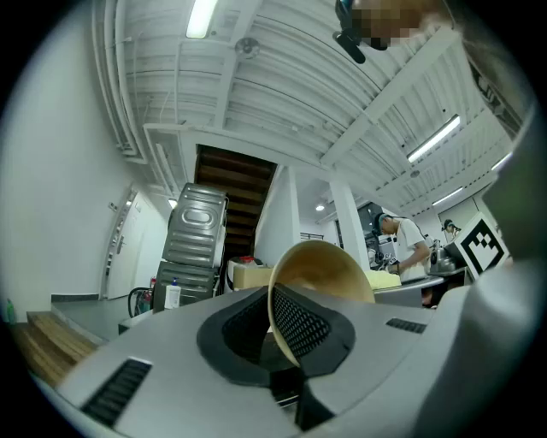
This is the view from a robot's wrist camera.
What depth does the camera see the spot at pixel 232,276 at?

Roughly 1666mm.

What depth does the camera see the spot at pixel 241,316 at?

Roughly 66mm.

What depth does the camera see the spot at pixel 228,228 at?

Roughly 2478mm.

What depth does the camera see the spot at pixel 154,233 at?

Roughly 2250mm.

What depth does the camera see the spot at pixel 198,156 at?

Roughly 1643mm.

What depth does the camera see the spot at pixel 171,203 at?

Roughly 2525mm.

